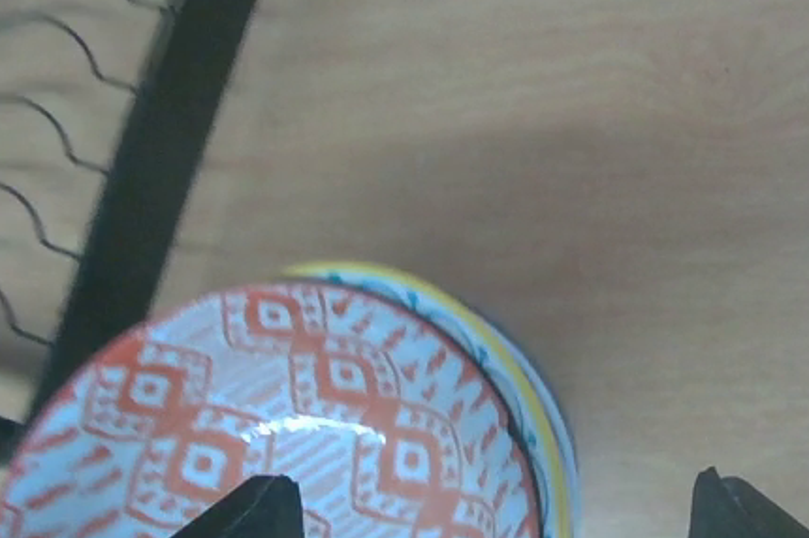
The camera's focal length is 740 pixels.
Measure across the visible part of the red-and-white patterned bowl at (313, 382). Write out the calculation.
Actual size: about 11.5 cm
Edge pixels: (20, 451), (538, 534)
Apparent size = sqrt((538 - 20)^2 + (534 - 451)^2) = 525 px
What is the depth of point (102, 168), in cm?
31.5
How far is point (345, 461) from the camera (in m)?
0.203
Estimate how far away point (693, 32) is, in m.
0.313
